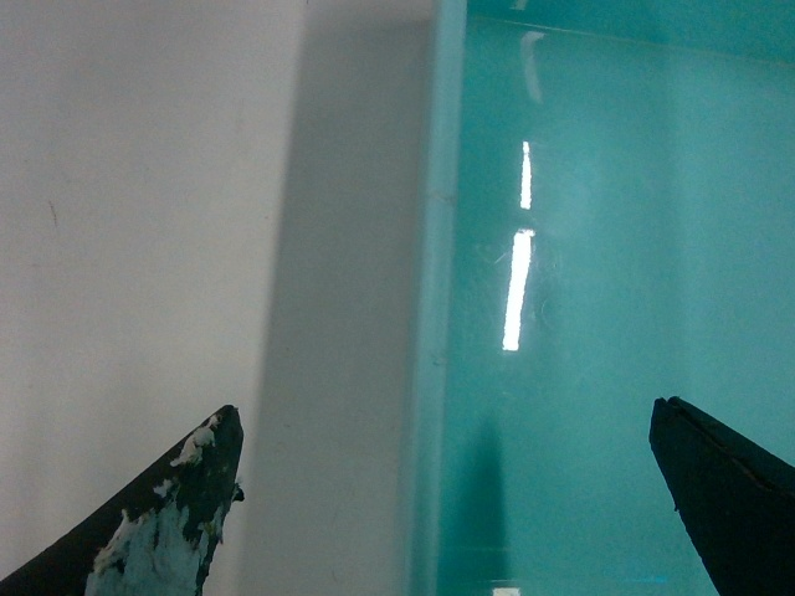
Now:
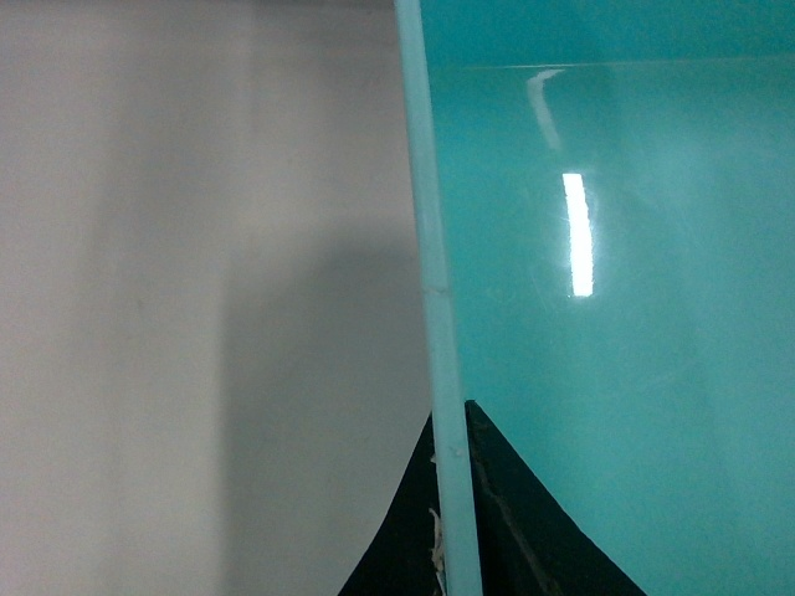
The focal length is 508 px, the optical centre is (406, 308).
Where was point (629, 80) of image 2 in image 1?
out of view
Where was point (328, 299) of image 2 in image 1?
[347, 214]
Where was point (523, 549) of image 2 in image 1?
on the gripper
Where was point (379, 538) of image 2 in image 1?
on the gripper
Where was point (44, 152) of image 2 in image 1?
out of view
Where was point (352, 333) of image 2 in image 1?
[379, 269]
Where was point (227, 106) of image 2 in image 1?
out of view
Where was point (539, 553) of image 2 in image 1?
on the gripper
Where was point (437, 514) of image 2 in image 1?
on the gripper
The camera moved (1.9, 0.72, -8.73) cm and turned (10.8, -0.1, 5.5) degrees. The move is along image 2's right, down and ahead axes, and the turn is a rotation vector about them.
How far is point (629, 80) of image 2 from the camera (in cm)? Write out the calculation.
In image 1: out of view, so can't triangulate
Estimated depth ≈ 19.6 cm
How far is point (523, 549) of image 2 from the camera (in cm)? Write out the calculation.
In image 1: it moves with the camera, so can't triangulate
Estimated depth ≈ 6.5 cm
